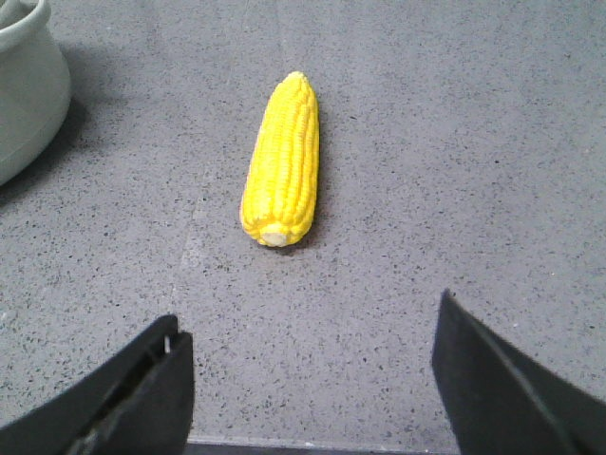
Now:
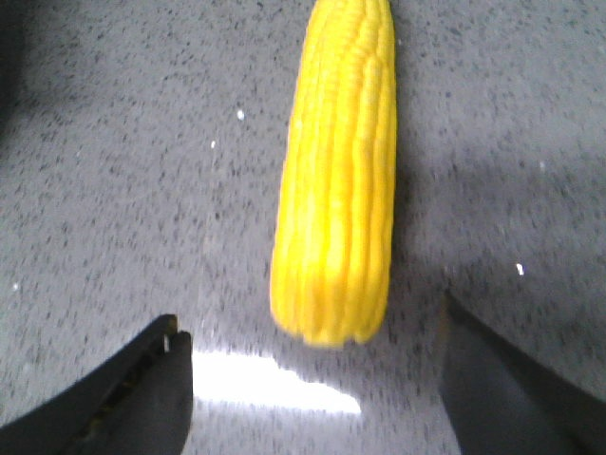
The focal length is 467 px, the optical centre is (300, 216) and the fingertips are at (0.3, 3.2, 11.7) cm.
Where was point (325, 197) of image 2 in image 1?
[277, 154]
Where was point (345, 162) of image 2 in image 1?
[289, 139]
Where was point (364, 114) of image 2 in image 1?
[300, 123]
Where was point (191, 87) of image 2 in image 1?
[194, 139]
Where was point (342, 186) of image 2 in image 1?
[287, 149]
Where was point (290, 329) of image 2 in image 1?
[253, 219]
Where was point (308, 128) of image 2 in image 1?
[268, 129]
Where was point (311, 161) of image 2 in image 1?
[269, 141]
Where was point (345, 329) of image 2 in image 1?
[288, 214]
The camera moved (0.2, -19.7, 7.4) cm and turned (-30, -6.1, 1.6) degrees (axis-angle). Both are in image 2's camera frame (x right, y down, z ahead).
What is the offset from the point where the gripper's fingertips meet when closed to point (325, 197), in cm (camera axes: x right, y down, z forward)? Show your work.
In image 1: (277, 154)
Lens distortion: small
Corrected for the turn = (277, 154) rotated by (30, 6.1, -1.6) degrees = (322, -143)
Disparity in y = -143 − 197 = -340 px
Pixels from centre = -143 − 216 = -359 px
Depth = (focal length × move down − pixels from centre × move ahead) / disparity = (467 × (-19.7) − (-359) × 7.4) / (-340) = (-9199.9 − (-2656.6)) / (-340) = -6543.3 / (-340) = 19.2 cm
Right of the camera = (x − centre x) × depth / focal length = (325 − 300) × 19.2 / 467 = 1.0 cm
Down from the camera = (y − centre y) × depth / focal length = (197 − 216) × 19.2 / 467 = -0.8 cm
Offset = (right, down, depth) − fingertips = (1.0, -0.8, 19.2) − (0.3, 3.2, 11.7) = (0.7, -4.0, 7.5) cm
Is that point where the fingertips would close? no
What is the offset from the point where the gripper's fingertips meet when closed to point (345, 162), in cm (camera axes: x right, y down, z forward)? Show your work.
In image 1: (289, 139)
Lens distortion: small
Corrected for the turn = (289, 139) rotated by (30, 6.1, -1.6) degrees = (337, -169)
Disparity in y = -169 − 162 = -331 px
Pixels from centre = -169 − 216 = -385 px
Depth = (focal length × move down − pixels from centre × move ahead) / disparity = (467 × (-19.7) − (-385) × 7.4) / (-331) = (-9199.9 − (-2849)) / (-331) = -6350.9 / (-331) = 19.2 cm
Right of the camera = (x − centre x) × depth / focal length = (345 − 300) × 19.2 / 467 = 1.9 cm
Down from the camera = (y − centre y) × depth / focal length = (162 − 216) × 19.2 / 467 = -2.2 cm
Offset = (right, down, depth) − fingertips = (1.9, -2.2, 19.2) − (0.3, 3.2, 11.7) = (1.6, -5.4, 7.5) cm
Is that point where the fingertips would close? no
